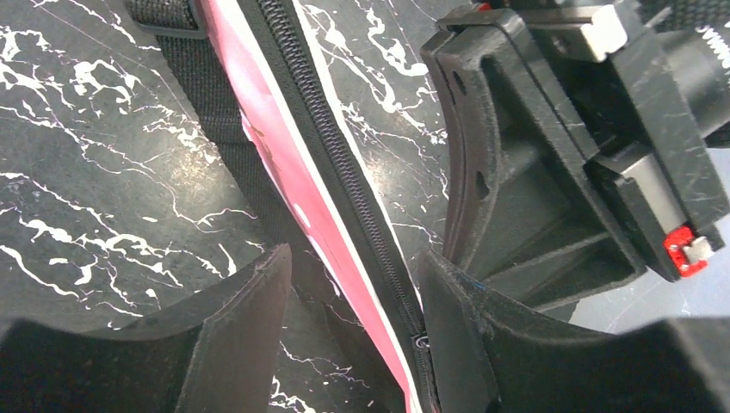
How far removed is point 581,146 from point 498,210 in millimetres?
33

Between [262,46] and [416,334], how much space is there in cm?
13.2

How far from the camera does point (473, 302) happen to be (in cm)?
8.9

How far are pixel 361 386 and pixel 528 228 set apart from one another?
0.293 meters

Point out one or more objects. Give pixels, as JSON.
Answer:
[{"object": "black strap", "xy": [207, 95]}]

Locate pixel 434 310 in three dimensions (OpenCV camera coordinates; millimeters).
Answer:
(24, 31, 117)

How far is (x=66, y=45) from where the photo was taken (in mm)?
271

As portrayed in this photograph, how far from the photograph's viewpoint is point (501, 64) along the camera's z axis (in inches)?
3.65

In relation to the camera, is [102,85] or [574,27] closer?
[574,27]

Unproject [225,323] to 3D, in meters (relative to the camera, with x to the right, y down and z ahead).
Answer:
(-0.028, 0.023, 0.077)

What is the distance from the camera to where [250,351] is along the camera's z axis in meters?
0.096

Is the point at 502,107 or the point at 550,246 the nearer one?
the point at 502,107

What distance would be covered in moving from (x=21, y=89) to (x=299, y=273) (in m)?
0.248

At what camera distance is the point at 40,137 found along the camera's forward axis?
26.9cm

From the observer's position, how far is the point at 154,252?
11.75 inches

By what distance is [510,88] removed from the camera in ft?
0.317

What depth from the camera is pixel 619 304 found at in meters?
0.480

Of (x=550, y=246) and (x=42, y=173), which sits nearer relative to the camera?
(x=550, y=246)
